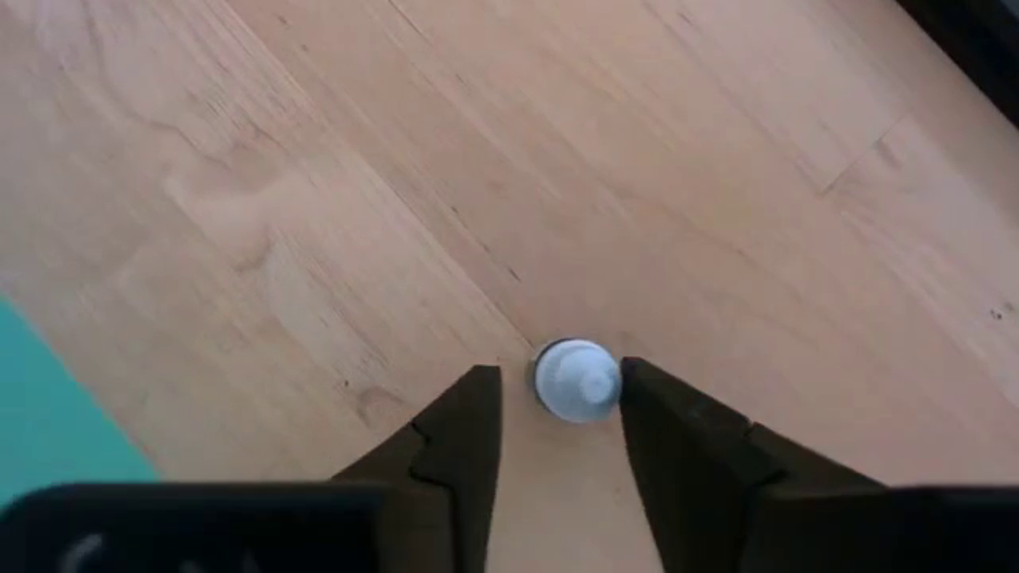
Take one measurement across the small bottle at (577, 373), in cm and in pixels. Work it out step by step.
Real span ~ 1.8 cm
Endpoints: (577, 339), (577, 422)
Span in the image = 422 - 339 = 83 px
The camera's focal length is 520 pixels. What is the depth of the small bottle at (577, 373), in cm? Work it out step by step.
Depth = focal length * real span / span in the image = 520 * 1.8 / 83 = 11.3 cm
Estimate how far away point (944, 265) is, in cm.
14.7
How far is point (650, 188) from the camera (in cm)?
14.5
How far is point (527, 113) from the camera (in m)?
0.146
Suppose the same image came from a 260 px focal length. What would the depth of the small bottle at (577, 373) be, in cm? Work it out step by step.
Depth = focal length * real span / span in the image = 260 * 1.8 / 83 = 5.6 cm
